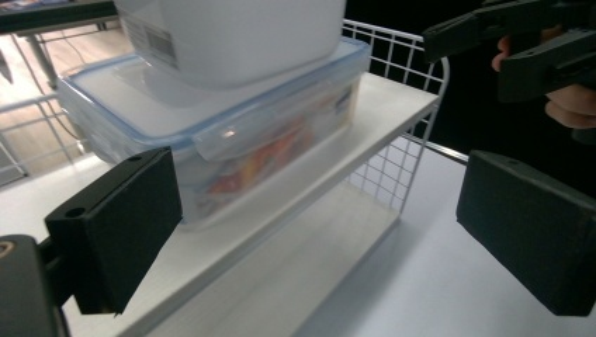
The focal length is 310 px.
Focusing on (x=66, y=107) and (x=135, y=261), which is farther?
(x=66, y=107)

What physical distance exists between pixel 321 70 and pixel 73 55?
9.734 ft

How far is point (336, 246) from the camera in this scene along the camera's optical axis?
0.40 m

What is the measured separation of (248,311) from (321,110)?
23.6 cm

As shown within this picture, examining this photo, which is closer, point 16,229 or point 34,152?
point 16,229

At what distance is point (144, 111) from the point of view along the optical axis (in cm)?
15.5

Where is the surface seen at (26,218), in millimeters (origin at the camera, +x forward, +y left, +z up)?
(190, 171, -31)

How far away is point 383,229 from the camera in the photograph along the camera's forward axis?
0.42m

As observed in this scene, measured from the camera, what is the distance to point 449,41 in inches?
9.14

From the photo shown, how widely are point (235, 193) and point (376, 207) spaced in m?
0.31

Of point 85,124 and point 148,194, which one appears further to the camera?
point 85,124

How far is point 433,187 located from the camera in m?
0.51

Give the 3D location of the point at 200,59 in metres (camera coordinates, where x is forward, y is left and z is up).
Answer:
(0.146, 0.047, 0.053)

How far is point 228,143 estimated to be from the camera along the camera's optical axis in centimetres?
15.8

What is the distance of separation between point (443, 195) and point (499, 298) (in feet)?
0.57

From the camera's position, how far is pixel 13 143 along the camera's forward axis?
161.4 cm

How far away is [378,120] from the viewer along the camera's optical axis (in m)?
0.28
